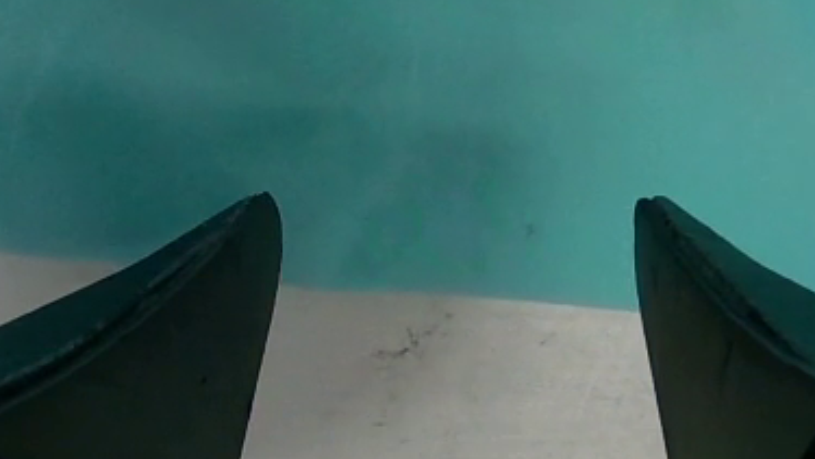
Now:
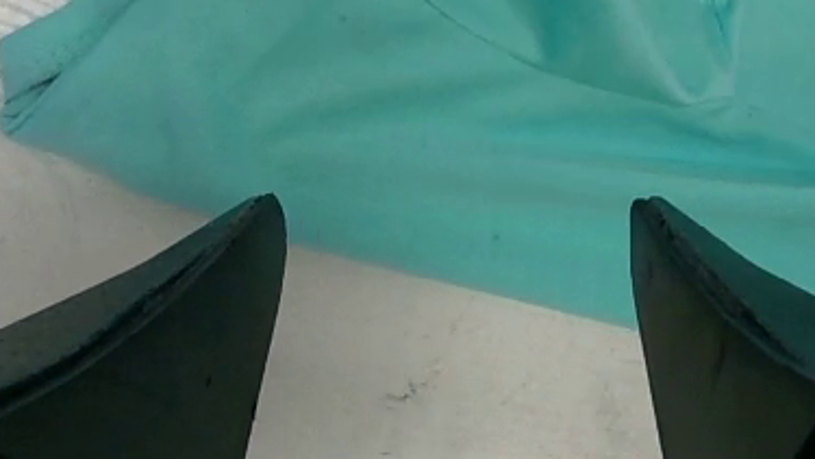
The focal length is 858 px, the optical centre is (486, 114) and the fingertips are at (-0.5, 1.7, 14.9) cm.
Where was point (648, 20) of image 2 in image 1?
out of view
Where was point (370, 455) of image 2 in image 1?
[362, 427]
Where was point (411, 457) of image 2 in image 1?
[413, 426]
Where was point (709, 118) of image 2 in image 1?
out of view
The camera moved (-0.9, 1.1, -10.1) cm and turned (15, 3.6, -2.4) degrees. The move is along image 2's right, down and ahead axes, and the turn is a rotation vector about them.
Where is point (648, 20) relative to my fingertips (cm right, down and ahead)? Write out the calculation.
Match in image 1: out of view, so can't triangulate
Depth by eye ≈ 31.6 cm
Right of the camera = (x − centre x) × depth ÷ focal length = (648 − 486) × 31.6 ÷ 858 = 6.0 cm
Down from the camera = (y − centre y) × depth ÷ focal length = (20 − 114) × 31.6 ÷ 858 = -3.5 cm
Offset = (right, down, depth) − fingertips = (6.0, -3.5, 31.6) − (-0.5, 1.7, 14.9) = (6.5, -5.2, 16.7) cm
Between the fingers? no
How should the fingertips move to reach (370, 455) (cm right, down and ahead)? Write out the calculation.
Match in image 1: (362, 427)
Lens distortion: small
Without the rotation = (362, 427) rotated by (-15, -3.6, 2.4) degrees = (263, 714)
Shift in y = 714 − 455 = 259 px
Pixels from centre = 714 − 114 = 600 px
Depth = (focal length × move down − pixels from centre × move ahead) ÷ shift = (858 × 1.1 − 600 × (-10.1)) ÷ 259 = (943.8 − (-6060)) ÷ 259 = 7003.8 ÷ 259 = 27.0 cm
Right of the camera = (x − centre x) × depth ÷ focal length = (370 − 486) × 27.0 ÷ 858 = -3.7 cm
Down from the camera = (y − centre y) × depth ÷ focal length = (455 − 114) × 27.0 ÷ 858 = 10.7 cm
Offset = (right, down, depth) − fingertips = (-3.7, 10.7, 27.0) − (-0.5, 1.7, 14.9) = (-3.2, 9.0, 12.1) cm
Between the fingers? no
